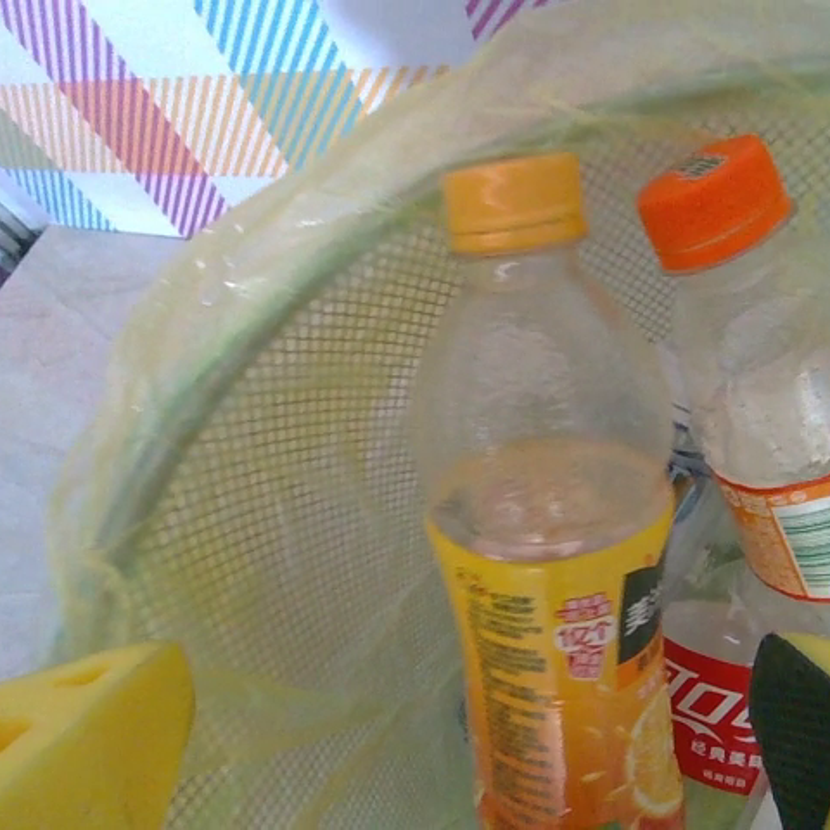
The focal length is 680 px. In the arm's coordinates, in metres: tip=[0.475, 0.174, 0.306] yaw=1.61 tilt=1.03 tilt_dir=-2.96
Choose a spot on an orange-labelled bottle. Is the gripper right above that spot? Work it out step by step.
Orange-labelled bottle: at (815, 431)
Going straight down, the gripper lands at: (609, 790)
Offset right in the image ≈ 0.068 m
Offset up in the image ≈ 0.058 m
Image right, in the arm's axes = (cos(yaw), sin(yaw)) = (cos(1.61), sin(1.61)) = (-0.039, 0.999)
Image up, in the arm's axes = (-sin(yaw), cos(yaw)) = (-0.999, -0.039)
Move = offset right * image right + offset up * image up = 0.068 * (-0.039, 0.999) + 0.058 * (-0.999, -0.039) = (-0.061, 0.066) m
Target = tip + move = (0.475, 0.174) + (-0.061, 0.066) = (0.414, 0.240) m
Distance to move = sqrt((-0.061)^2 + 0.066^2) = 0.090 m
Lined up (within 0.02 m)? 0.090 >= 0.02, so no
